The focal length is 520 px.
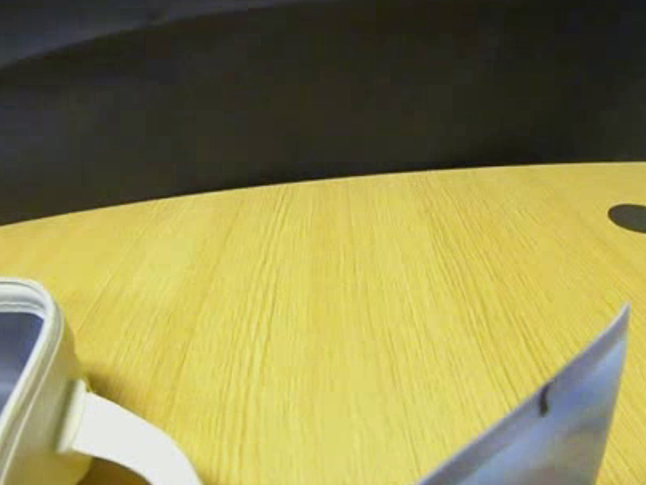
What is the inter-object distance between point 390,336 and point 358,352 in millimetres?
20

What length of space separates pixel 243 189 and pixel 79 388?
1.039 feet

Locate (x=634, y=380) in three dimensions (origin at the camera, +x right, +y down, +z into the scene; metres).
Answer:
(0.132, 0.068, 0.184)

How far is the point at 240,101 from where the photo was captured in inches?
17.54

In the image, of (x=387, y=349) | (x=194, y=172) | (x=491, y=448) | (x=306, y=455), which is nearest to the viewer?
(x=491, y=448)

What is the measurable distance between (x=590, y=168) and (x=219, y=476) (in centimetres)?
43.7

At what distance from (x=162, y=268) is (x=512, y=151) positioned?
0.343 metres

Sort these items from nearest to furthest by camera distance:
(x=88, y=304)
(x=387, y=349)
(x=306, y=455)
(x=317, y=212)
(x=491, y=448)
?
1. (x=491, y=448)
2. (x=306, y=455)
3. (x=387, y=349)
4. (x=88, y=304)
5. (x=317, y=212)

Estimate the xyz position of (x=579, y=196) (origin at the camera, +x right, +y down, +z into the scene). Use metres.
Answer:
(0.206, -0.047, 0.378)

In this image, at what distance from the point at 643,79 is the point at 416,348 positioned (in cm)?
41.8

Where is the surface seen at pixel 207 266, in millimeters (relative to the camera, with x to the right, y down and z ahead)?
(-81, 17, 348)

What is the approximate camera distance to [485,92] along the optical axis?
440 mm

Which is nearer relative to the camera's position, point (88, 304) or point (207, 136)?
point (88, 304)

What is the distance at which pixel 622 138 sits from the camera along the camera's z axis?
0.463 meters

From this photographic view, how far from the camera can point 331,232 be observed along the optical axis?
36.7cm

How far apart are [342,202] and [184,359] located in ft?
0.696

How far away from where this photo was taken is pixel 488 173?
1.458 ft

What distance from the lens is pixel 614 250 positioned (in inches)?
11.46

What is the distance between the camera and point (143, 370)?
253mm

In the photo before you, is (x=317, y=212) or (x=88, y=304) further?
(x=317, y=212)

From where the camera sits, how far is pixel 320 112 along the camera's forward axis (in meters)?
0.454

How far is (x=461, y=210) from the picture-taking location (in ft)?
1.233

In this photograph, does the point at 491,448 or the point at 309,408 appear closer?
the point at 491,448
